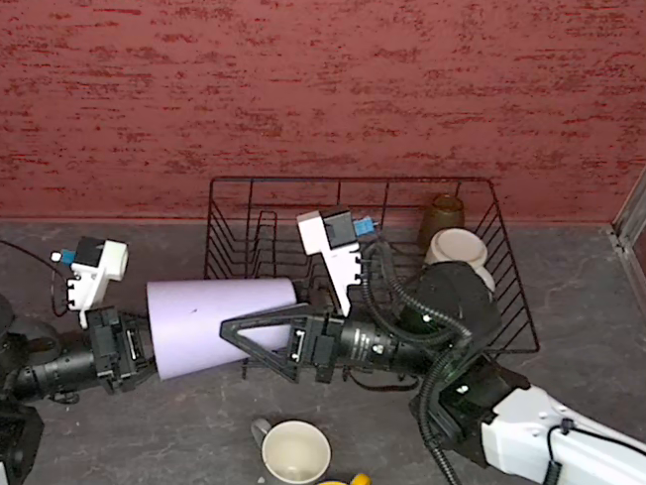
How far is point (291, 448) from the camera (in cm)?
90.7
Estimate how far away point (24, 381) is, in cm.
63.8
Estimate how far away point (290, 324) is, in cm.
60.8
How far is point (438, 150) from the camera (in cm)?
115.4
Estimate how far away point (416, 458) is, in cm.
96.6
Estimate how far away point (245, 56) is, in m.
1.013
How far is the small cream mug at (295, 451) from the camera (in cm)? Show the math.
Actual span: about 9.1 cm
Endpoints: (258, 451), (332, 451)
Apparent span = 332 - 258 = 74 px
Focal length: about 720 px
Depth = focal length * actual span / apparent span = 720 * 9.1 / 74 = 88.5 cm
